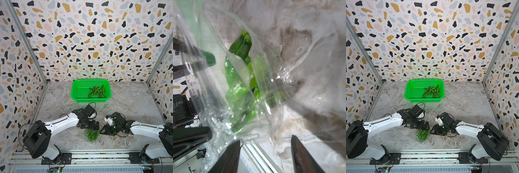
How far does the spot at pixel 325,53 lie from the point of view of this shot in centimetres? 7.3 cm
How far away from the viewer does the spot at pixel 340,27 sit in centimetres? 6.2 cm
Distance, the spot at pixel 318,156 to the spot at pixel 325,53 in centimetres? 9.7 cm
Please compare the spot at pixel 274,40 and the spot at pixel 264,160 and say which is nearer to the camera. the spot at pixel 274,40
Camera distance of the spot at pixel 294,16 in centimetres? 8.4 cm
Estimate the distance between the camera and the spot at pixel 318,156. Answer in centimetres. 9.9 cm
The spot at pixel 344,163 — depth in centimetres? 8.1 cm
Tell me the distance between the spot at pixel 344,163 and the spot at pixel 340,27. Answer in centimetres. 10.5 cm
